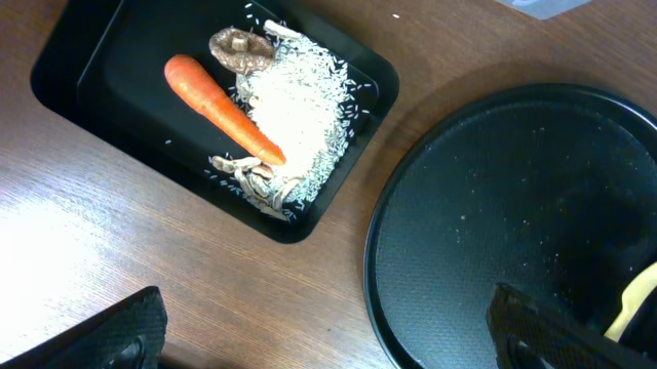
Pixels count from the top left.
The brown scrap near (239, 46), left or right of the fingertips, and how much? I need it in millimetres. Positive means right.

-80

The carrot near (221, 108), left or right of the fingertips, and how much? I need it in millimetres. Positive means right.

-97

The small black tray near (72, 72), left or right of the fingertips, and how much? I need it in millimetres. Count right as positive.

-234

Point the gripper at the brown scrap near (239, 46): going by the camera picture, up or down?

up

wrist view, fingers at the small black tray near (72, 72), up or down?

up

